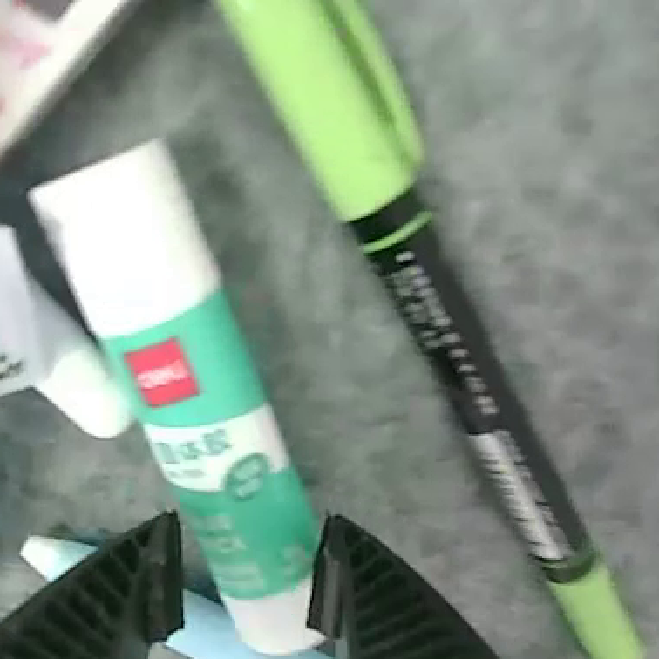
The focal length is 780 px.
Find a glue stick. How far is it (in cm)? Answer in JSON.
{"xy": [117, 218], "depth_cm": 10.5}
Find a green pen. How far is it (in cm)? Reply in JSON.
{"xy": [323, 65], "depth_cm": 10.6}
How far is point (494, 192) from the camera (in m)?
0.124
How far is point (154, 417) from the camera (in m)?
0.118
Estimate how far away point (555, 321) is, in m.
0.132
